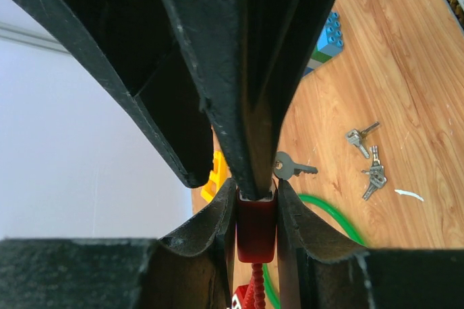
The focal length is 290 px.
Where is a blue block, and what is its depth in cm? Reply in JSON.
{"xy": [330, 42], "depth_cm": 40.2}
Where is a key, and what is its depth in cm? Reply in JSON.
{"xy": [286, 169], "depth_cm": 14.2}
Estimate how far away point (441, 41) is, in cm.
30.5
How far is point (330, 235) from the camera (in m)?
0.081
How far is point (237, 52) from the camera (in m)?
0.062
